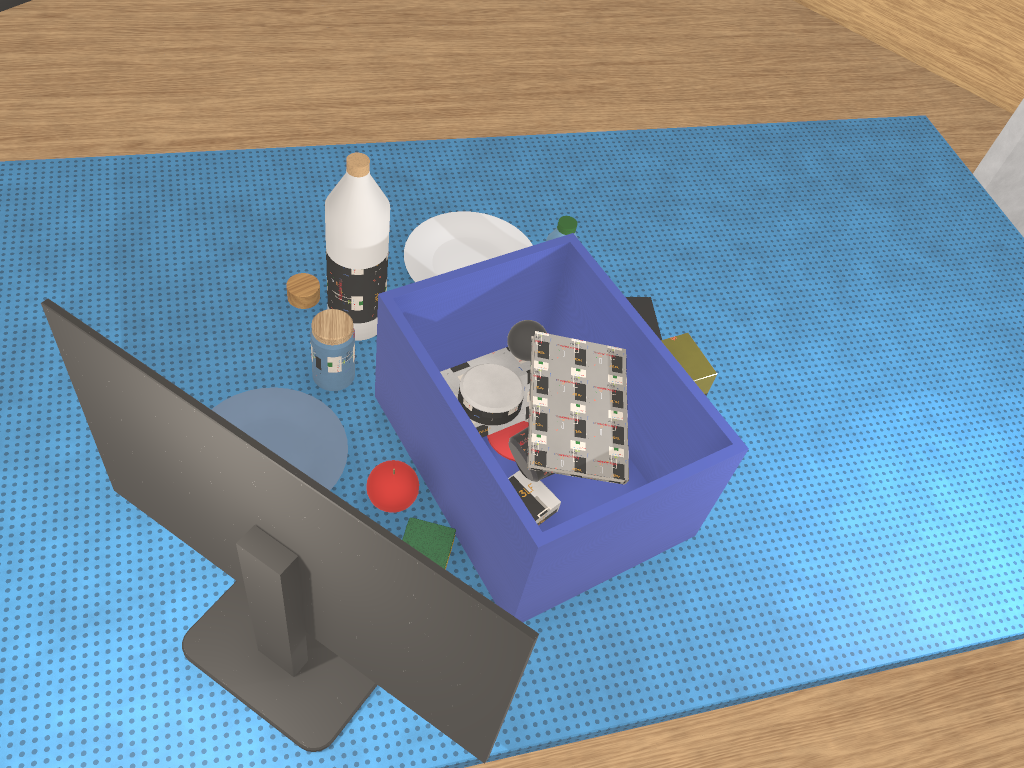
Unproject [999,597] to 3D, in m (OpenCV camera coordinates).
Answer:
(0.681, 0.298, 1.291)

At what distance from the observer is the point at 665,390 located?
3.944 feet

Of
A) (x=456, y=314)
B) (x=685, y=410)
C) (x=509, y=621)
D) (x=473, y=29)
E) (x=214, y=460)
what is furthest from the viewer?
(x=473, y=29)

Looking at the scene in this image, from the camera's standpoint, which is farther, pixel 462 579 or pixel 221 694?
pixel 462 579

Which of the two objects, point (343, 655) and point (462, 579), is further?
point (462, 579)

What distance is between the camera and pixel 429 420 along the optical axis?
3.836 feet

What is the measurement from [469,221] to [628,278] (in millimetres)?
290

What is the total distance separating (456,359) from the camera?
1.36 metres

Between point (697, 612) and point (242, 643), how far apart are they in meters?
0.58

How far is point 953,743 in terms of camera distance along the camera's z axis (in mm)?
2126

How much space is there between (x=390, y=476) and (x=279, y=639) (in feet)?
0.87

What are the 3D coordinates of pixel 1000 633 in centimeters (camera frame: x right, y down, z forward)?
(66.5, 33.9, 125.6)

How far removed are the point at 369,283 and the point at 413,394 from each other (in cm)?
21.7

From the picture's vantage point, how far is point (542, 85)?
11.393 feet

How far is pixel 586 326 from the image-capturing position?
4.353 ft

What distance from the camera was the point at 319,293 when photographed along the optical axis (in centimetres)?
143.9

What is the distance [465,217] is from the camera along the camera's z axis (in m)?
1.59
